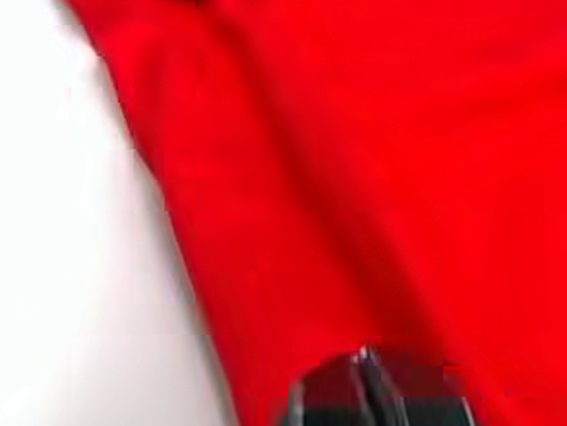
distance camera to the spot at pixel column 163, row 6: 269mm
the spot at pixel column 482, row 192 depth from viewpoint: 201mm
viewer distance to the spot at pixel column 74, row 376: 165mm
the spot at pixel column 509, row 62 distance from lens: 236mm
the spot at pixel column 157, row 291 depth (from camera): 179mm
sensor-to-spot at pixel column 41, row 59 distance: 251mm
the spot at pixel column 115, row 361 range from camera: 167mm
